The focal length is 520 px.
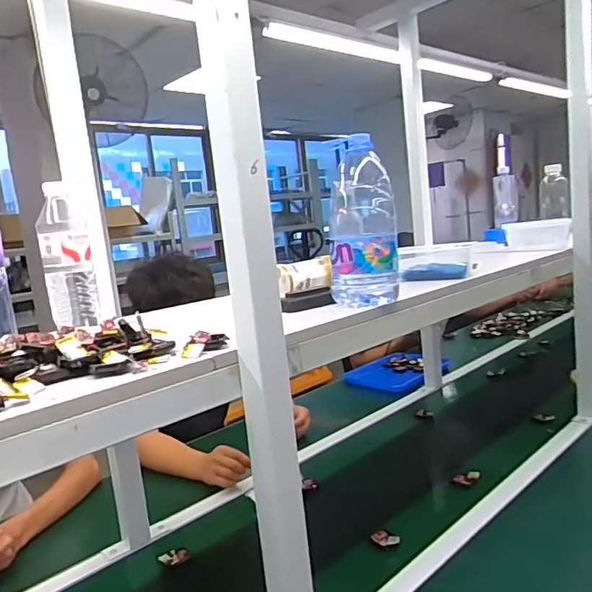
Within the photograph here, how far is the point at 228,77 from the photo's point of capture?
19.95 inches

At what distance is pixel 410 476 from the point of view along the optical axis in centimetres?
134.8

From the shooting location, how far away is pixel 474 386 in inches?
58.86

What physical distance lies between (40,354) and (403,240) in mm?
1422

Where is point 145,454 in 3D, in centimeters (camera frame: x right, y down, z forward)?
(-32.9, 34.6, 113.5)

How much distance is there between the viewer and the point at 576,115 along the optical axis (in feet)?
3.50

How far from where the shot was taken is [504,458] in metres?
1.22

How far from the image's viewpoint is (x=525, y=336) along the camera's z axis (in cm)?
174.3

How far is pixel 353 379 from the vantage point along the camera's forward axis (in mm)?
1539

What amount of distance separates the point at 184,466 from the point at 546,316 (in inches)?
55.93

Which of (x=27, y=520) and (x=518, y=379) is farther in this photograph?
(x=518, y=379)

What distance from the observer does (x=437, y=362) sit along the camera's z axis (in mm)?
1444

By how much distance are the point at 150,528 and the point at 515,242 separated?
100.7 cm

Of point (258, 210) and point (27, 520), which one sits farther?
point (27, 520)

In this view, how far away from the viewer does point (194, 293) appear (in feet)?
4.11

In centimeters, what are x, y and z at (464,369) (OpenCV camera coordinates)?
(50.7, 22.0, 156.2)

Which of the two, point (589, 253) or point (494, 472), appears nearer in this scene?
point (589, 253)

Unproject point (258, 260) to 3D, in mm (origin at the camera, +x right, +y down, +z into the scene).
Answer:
(-39, -37, 539)

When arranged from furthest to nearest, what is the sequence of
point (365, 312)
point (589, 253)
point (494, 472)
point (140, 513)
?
point (494, 472) > point (589, 253) > point (140, 513) > point (365, 312)

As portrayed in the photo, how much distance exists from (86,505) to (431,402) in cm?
93.8

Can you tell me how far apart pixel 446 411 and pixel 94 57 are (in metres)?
2.12

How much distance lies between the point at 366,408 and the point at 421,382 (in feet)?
0.58

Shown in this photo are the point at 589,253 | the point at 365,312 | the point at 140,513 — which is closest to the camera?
the point at 365,312
